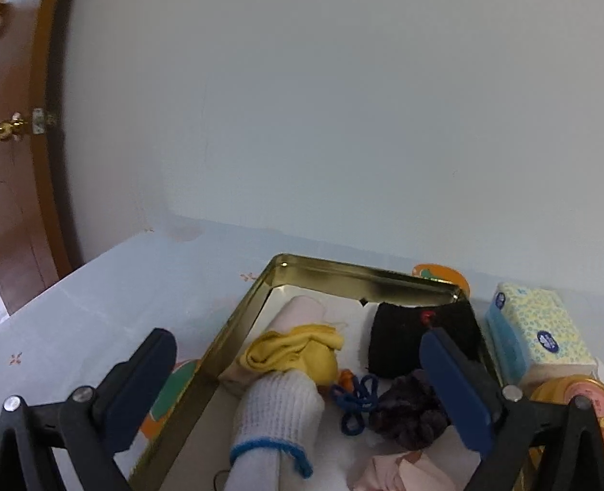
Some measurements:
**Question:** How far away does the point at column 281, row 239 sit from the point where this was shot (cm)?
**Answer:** 44.8 cm.

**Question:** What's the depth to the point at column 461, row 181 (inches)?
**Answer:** 14.0 in.

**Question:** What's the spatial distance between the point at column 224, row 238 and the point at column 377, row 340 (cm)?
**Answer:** 28.8 cm.

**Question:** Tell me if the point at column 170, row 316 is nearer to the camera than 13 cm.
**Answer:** No.

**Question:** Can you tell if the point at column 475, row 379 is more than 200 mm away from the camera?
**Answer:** No.

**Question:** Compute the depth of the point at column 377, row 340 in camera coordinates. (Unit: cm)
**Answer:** 22.9 cm.

